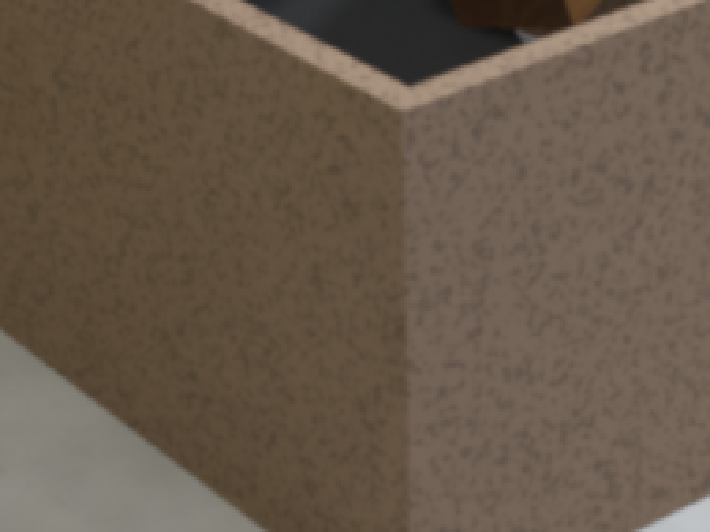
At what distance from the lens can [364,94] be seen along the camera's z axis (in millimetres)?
683

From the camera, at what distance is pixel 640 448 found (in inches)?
30.93

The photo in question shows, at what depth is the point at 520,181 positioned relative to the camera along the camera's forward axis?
70.9cm

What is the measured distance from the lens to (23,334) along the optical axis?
0.901 m

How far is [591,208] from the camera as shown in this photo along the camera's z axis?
2.397 ft

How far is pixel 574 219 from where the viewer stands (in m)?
0.728
